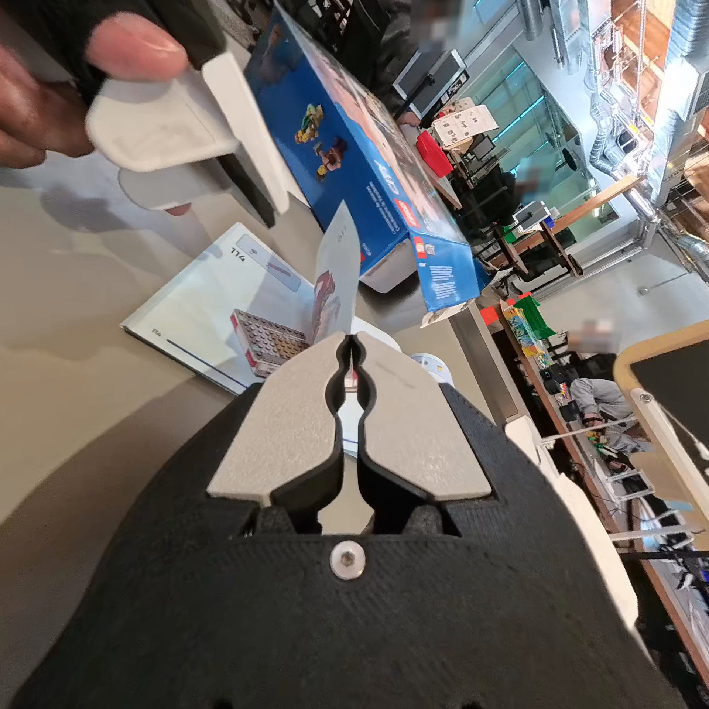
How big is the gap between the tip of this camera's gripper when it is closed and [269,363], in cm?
7.0

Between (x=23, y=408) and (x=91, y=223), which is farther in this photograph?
(x=91, y=223)

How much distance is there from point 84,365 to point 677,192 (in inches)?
309.42

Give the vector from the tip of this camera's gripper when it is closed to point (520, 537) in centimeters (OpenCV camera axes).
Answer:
(3.2, 4.3, -8.8)

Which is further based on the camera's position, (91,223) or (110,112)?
(91,223)

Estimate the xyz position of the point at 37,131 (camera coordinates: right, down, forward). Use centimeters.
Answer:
(-12.0, -8.4, 11.3)

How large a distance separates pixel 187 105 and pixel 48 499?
150 millimetres

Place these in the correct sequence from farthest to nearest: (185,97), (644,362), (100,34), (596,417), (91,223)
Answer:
(596,417), (644,362), (91,223), (185,97), (100,34)

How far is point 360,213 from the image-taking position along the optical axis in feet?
0.935

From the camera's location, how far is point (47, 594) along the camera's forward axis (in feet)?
0.309

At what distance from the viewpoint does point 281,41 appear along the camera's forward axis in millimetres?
290

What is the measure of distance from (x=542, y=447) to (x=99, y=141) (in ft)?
1.969

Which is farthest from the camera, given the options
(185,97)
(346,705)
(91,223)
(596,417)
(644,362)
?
(596,417)

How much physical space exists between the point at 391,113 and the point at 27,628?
2196mm

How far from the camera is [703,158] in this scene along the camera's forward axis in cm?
410.1

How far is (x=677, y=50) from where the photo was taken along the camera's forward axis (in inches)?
107.09

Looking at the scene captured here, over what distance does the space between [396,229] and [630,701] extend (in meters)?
0.281

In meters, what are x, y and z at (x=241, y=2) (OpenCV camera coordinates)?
(-0.997, -3.109, 2.629)

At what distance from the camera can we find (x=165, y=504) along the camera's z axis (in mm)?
62

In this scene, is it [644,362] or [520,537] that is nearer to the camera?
[520,537]

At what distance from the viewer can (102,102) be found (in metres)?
0.102

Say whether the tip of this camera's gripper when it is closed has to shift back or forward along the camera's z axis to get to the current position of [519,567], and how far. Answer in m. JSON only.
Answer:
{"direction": "back", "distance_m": 0.095}

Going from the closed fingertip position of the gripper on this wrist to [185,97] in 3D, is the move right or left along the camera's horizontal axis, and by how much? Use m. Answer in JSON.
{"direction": "left", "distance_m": 0.062}

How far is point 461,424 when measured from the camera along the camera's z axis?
81 mm

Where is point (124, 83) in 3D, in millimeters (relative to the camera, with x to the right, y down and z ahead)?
(-80, -94, 103)

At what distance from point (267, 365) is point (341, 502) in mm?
98

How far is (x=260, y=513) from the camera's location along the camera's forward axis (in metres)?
0.060
